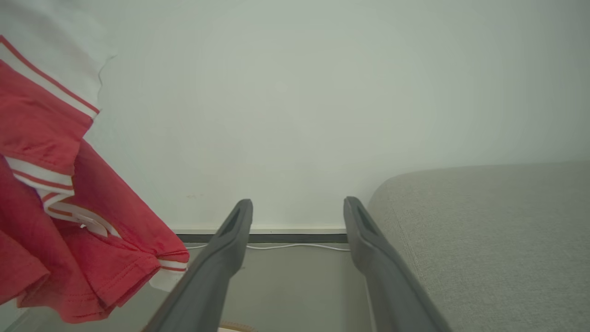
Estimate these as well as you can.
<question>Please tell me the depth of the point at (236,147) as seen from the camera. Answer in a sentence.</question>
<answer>From where the picture was taken, the point at (236,147) is about 26.9 inches away.</answer>
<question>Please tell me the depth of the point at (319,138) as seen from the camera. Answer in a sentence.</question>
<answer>From where the picture was taken, the point at (319,138) is about 24.8 inches away.</answer>
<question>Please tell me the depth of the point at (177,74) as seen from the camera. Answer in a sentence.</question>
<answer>From where the picture was taken, the point at (177,74) is about 23.3 inches away.</answer>
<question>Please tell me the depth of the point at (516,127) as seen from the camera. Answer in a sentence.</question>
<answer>From where the picture was taken, the point at (516,127) is about 21.2 inches away.</answer>
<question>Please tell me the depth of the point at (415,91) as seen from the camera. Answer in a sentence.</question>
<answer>From where the picture was taken, the point at (415,91) is about 21.1 inches away.</answer>
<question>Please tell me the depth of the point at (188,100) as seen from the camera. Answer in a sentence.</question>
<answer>From where the picture was taken, the point at (188,100) is about 24.7 inches away.</answer>
